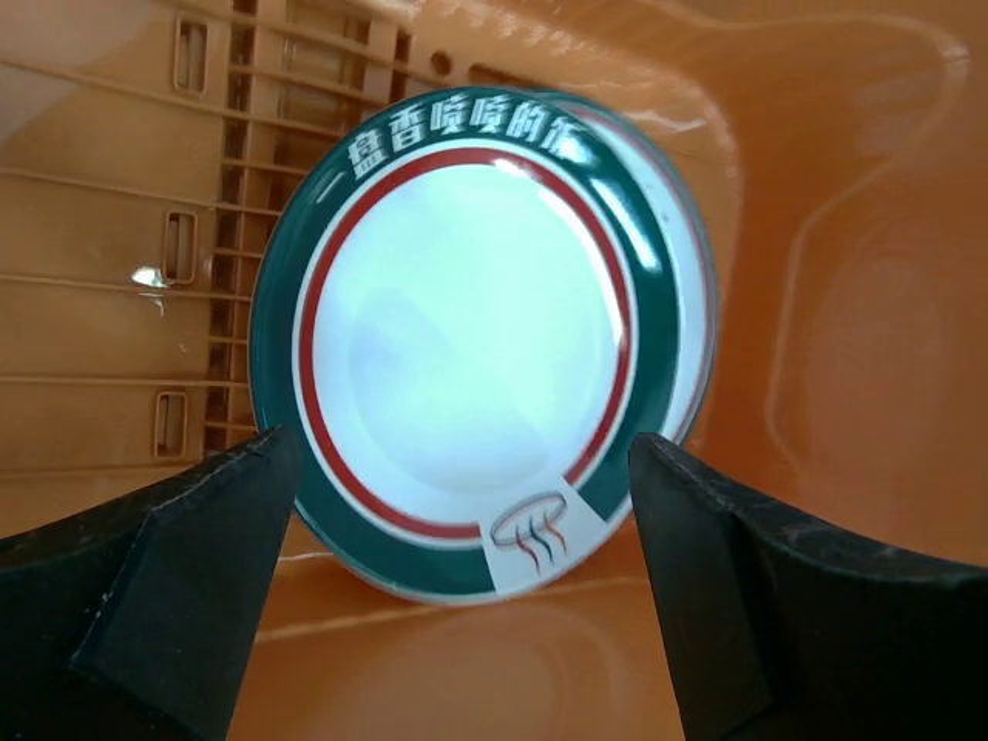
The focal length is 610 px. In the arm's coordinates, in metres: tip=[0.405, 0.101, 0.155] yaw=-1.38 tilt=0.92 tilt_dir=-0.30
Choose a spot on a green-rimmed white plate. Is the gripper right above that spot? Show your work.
Green-rimmed white plate: at (463, 340)
Spot straight below the gripper: (368, 408)
Offset right in the picture ≈ 0.035 m
Offset up in the picture ≈ 0.022 m
Picture right, in the arm's axes = (cos(yaw), sin(yaw)) = (cos(-1.38), sin(-1.38)) = (0.190, -0.982)
Picture up, in the arm's axes = (-sin(yaw), cos(yaw)) = (0.982, 0.190)
Move = offset right × picture right + offset up × picture up = 0.035 × (0.190, -0.982) + 0.022 × (0.982, 0.190) = (0.028, -0.030) m
New position = tip + move = (0.405, 0.101) + (0.028, -0.030) = (0.433, 0.071) m
Length of the move = √(0.028² + (-0.030)²) = 0.041 m
Lined up (within 0.02 m)? 0.041 ≥ 0.02, so no
